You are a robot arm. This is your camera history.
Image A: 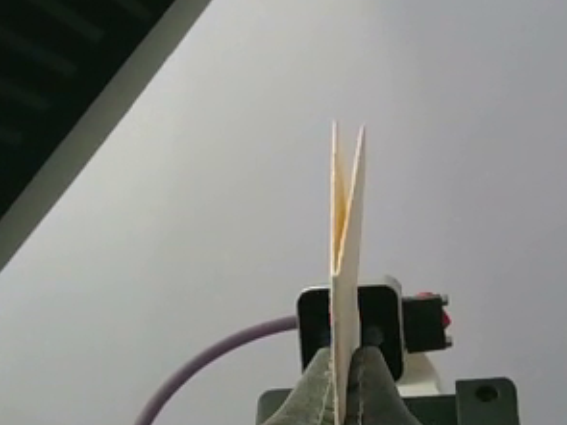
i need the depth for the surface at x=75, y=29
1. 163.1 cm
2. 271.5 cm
2

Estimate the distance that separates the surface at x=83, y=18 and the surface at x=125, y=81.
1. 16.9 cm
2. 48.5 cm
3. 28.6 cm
3

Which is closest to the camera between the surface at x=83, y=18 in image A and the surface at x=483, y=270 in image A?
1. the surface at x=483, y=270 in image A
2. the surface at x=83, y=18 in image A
1

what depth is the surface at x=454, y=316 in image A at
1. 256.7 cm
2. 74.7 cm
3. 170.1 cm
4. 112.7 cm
2

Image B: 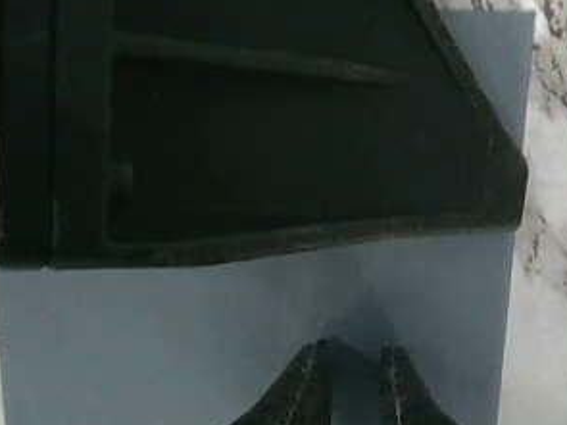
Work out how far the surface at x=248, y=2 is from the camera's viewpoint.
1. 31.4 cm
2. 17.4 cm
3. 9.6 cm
3

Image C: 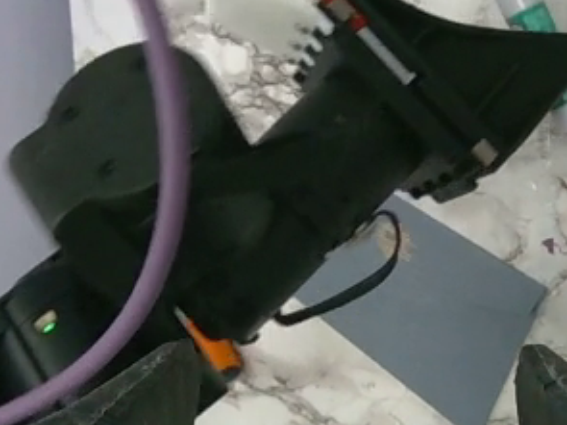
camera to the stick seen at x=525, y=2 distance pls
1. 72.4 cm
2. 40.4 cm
2

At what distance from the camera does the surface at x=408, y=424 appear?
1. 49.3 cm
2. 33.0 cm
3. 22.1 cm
1

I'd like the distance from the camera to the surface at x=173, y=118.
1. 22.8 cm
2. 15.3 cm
1

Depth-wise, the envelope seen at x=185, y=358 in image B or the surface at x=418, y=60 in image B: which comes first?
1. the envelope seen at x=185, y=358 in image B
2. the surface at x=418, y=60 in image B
2

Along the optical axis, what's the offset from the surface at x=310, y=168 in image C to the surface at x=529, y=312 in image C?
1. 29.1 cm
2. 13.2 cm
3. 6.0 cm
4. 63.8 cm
2

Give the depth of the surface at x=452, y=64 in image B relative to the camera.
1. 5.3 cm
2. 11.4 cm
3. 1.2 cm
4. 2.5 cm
2

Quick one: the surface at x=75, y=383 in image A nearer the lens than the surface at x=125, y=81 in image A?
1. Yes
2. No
1

